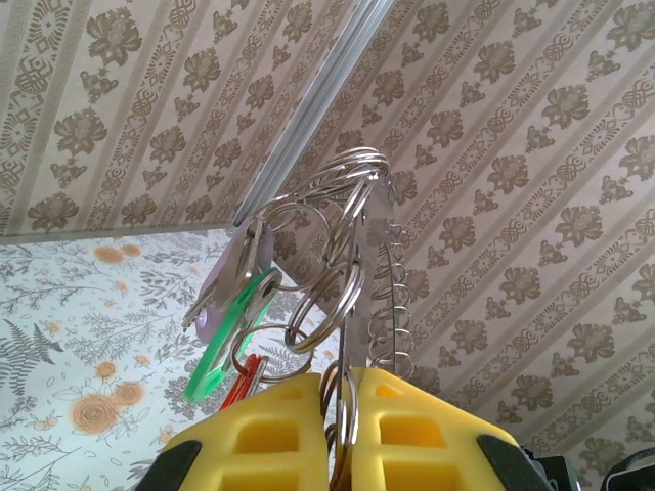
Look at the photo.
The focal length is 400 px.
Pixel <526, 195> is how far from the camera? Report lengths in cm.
~68 centimeters
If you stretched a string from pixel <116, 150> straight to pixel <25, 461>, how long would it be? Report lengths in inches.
~16 inches
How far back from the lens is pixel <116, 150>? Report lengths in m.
~0.59 meters
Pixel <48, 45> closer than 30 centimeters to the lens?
Nope
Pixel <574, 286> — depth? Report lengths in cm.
~66 centimeters
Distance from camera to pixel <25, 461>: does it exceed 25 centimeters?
Yep
